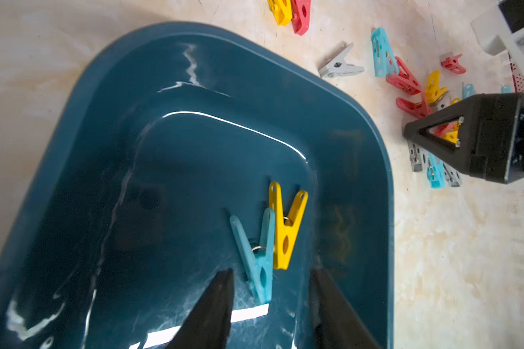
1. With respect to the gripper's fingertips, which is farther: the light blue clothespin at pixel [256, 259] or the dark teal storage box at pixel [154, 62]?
The dark teal storage box
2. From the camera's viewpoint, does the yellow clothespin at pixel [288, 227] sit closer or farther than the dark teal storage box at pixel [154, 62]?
Farther
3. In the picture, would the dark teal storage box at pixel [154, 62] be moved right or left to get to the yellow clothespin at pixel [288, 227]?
Right
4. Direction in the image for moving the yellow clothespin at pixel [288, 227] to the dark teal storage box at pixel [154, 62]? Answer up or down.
Up
